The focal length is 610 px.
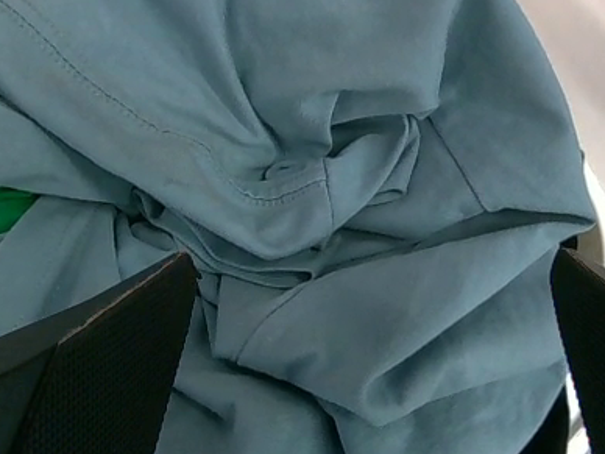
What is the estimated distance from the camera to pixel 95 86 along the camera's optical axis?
0.219 metres

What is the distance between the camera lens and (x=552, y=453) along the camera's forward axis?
24.4cm

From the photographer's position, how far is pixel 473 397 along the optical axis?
0.219 m

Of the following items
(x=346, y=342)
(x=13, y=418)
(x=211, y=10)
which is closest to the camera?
(x=13, y=418)

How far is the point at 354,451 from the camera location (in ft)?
0.648

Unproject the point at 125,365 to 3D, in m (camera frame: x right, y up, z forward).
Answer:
(-0.031, -0.025, 0.115)

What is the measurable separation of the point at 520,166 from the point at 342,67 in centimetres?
7.2

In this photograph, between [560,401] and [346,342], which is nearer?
[346,342]

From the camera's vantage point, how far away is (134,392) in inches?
4.71

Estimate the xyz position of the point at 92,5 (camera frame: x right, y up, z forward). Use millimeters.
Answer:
(-75, 80, 225)

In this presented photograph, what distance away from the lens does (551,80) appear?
0.201 metres

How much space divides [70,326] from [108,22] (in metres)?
0.156

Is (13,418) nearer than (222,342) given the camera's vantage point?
Yes

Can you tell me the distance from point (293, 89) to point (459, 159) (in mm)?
66

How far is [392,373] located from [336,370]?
0.062 ft

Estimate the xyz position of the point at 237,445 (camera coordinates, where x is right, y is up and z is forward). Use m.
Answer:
(-0.019, -0.065, 0.189)

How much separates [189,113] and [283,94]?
1.41 inches

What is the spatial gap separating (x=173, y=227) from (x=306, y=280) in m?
0.052

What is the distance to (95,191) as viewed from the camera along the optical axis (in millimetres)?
228

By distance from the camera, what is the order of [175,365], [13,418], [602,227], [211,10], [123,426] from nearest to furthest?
1. [13,418]
2. [123,426]
3. [175,365]
4. [211,10]
5. [602,227]

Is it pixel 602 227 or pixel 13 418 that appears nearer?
pixel 13 418

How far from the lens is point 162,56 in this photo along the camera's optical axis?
0.764ft

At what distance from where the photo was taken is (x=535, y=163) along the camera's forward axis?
20.6cm
